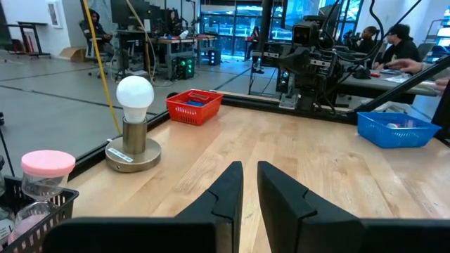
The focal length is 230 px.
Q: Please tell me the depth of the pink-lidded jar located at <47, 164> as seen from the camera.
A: 8.6 inches
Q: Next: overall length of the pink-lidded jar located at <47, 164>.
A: 1.9 inches
